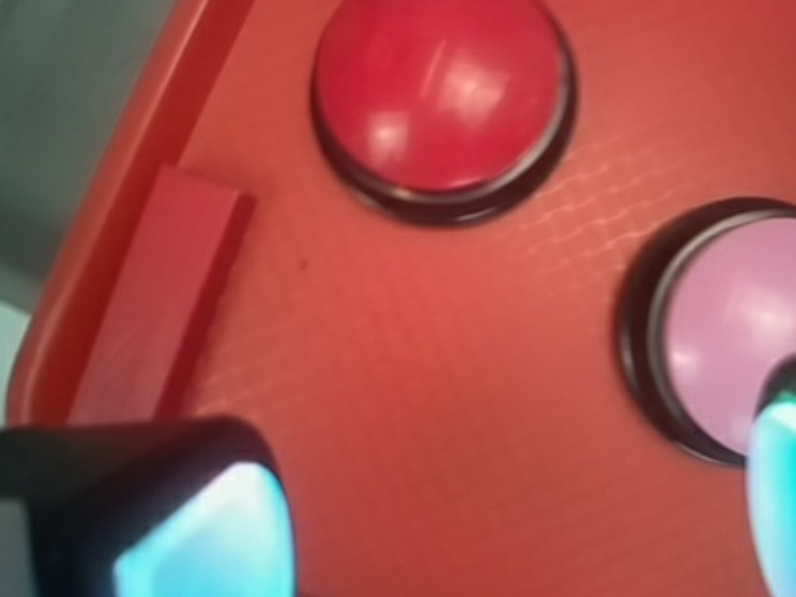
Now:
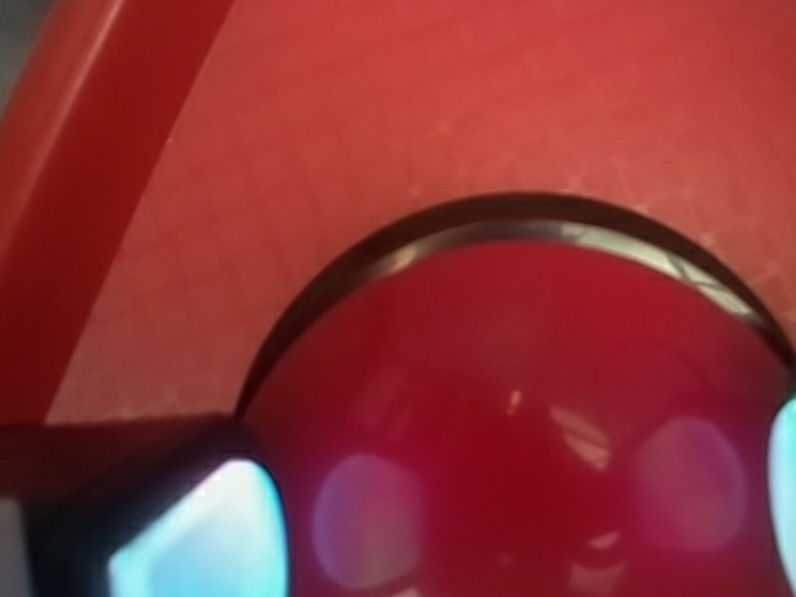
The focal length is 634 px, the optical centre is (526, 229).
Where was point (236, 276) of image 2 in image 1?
[312, 13]
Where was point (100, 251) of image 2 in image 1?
out of view
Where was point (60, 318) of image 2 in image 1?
[228, 27]
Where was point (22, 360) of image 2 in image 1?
[212, 41]
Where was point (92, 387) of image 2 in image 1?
[240, 64]
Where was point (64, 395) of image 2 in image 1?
[225, 68]
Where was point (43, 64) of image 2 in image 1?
out of view
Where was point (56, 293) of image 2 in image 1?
[229, 12]
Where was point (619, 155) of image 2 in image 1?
out of view
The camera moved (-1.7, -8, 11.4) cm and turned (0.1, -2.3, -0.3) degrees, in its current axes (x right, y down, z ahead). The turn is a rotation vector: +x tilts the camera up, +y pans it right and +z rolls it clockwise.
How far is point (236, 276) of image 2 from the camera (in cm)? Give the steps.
Same point in image 1: (312, 13)
Lens distortion: small
Corrected for the turn = (312, 13) rotated by (-0.1, 2.3, 0.3) degrees = (341, 16)
Parallax in y = 16 − 276 = -260 px
Pixels from centre = 16 − 229 = -213 px
Depth = (focal length × move down − pixels from centre × move ahead) ÷ parallax = (634 × (-8) − (-213) × 11.4) ÷ (-260) = (-5072 − (-2428.2)) ÷ (-260) = -2643.8 ÷ (-260) = 10.2 cm
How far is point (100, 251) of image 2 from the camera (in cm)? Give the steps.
Same point in image 1: out of view, so can't triangulate
Depth ≈ 9.6 cm
